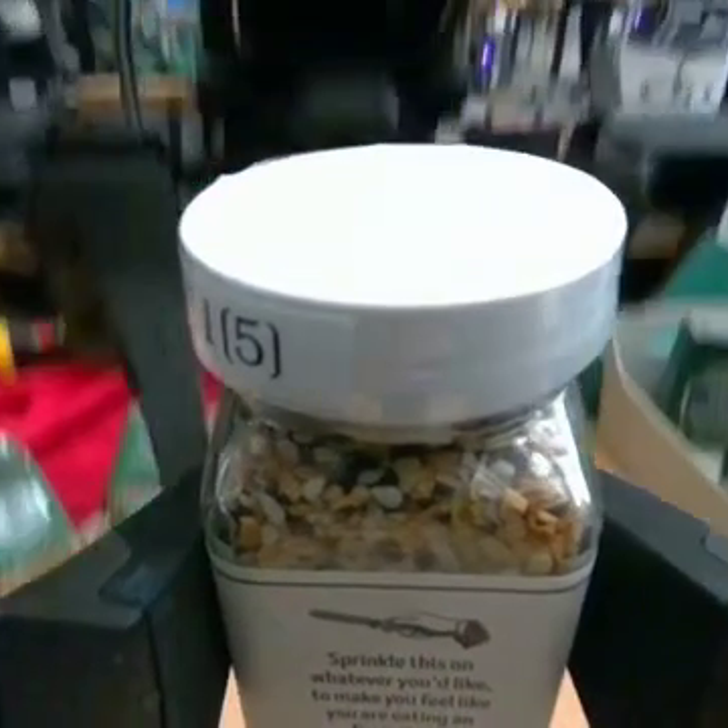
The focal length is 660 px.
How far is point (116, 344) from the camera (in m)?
0.12
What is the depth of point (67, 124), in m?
0.13
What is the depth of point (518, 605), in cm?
6.4
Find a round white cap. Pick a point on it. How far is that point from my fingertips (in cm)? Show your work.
Where the fingertips would meet: pixel (385, 475), depth ≈ 10.9 cm
Round white cap: pixel (399, 265), depth ≈ 5.5 cm
Ahead = object depth - fingertip depth = 5.5 - 10.9 = -5.4 cm
Right of the fingertips ≈ -0.4 cm
Down from the fingertips ≈ -2.7 cm
Straight-line distance = sqrt(ahead^2 + right^2 + down^2) = sqrt((-5.4)^2 + (-0.4)^2 + (-2.7)^2) = 6.1 cm
